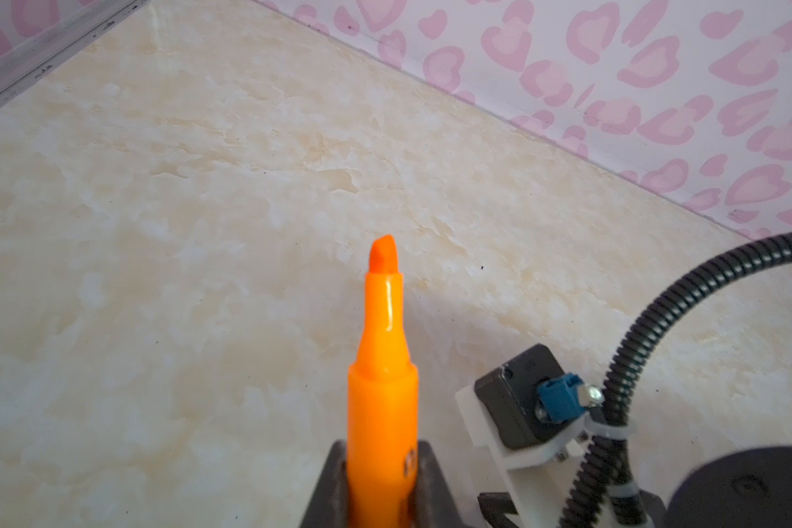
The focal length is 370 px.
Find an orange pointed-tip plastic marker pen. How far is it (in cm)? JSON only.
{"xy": [383, 374], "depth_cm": 7.2}
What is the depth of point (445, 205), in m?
0.40
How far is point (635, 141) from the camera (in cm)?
54.3
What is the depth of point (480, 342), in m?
0.32
